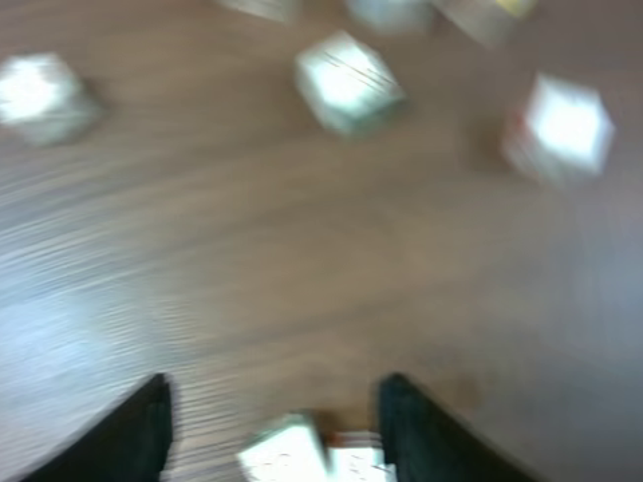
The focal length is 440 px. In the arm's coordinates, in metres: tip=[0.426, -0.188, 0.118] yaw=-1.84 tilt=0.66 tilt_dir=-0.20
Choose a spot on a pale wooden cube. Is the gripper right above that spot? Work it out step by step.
Pale wooden cube: at (32, 95)
Where the gripper would land: (294, 359)
Gap right in the picture ≈ -0.135 m
Gap up in the picture ≈ 0.132 m
Picture right, in the arm's axes = (cos(yaw), sin(yaw)) = (cos(-1.84), sin(-1.84)) = (-0.266, -0.964)
Picture up, in the arm's axes = (-sin(yaw), cos(yaw)) = (0.964, -0.266)
Move = gap right * picture right + gap up * picture up = -0.135 * (-0.266, -0.964) + 0.132 * (0.964, -0.266) = (0.163, 0.095) m
Goal = tip + move = (0.426, -0.188) + (0.163, 0.095) = (0.589, -0.093) m
Distance to move = sqrt(0.163^2 + 0.095^2) = 0.189 m
Lined up (within 0.02 m)? 0.189 >= 0.02, so no
